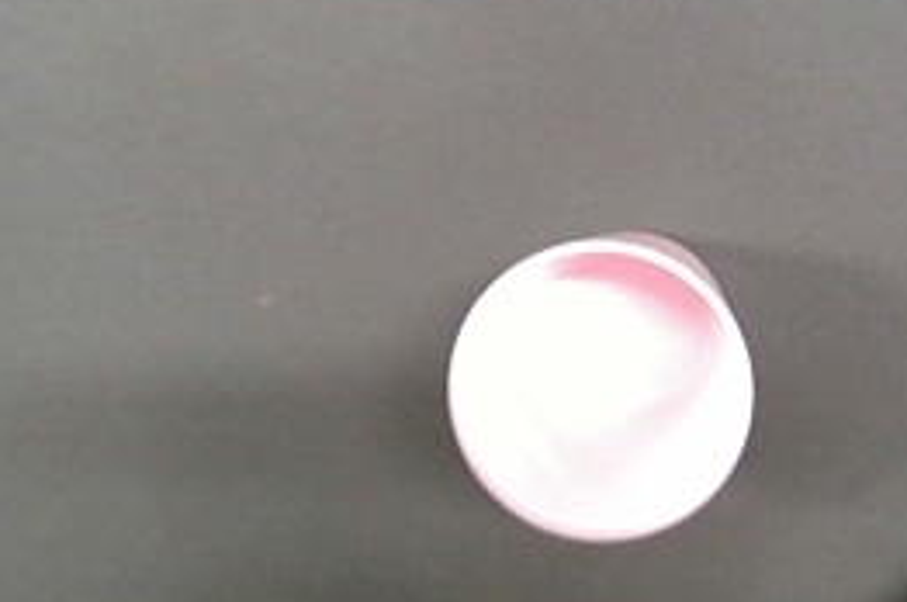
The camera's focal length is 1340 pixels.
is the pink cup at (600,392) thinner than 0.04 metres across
No.
